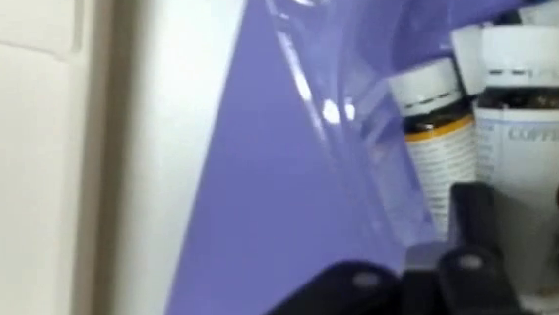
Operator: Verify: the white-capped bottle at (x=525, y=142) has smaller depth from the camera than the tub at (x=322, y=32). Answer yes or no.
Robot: yes
